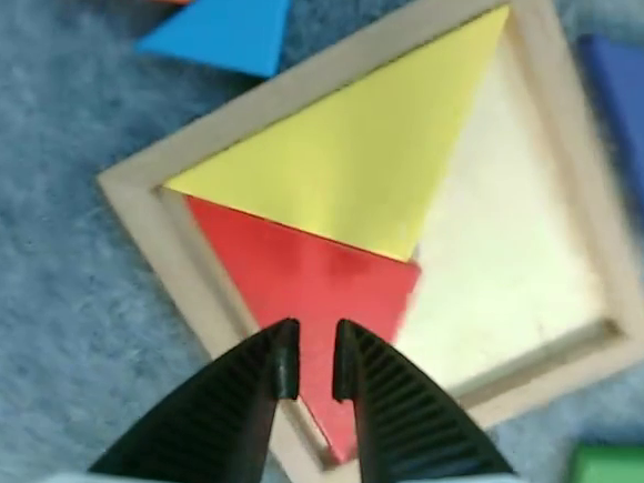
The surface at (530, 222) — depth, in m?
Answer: The range from the camera to the surface at (530, 222) is 0.14 m.
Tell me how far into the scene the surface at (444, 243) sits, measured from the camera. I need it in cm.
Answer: Relative to the camera, the surface at (444, 243) sits at a depth of 14 cm.
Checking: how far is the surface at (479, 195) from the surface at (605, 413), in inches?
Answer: The straight-line distance between the surface at (479, 195) and the surface at (605, 413) is 3 in.
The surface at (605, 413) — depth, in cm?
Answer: The surface at (605, 413) sits 16 cm from the camera.
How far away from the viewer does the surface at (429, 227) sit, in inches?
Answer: In camera coordinates, the surface at (429, 227) has a depth of 6 in.
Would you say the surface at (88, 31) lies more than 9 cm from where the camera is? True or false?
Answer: true
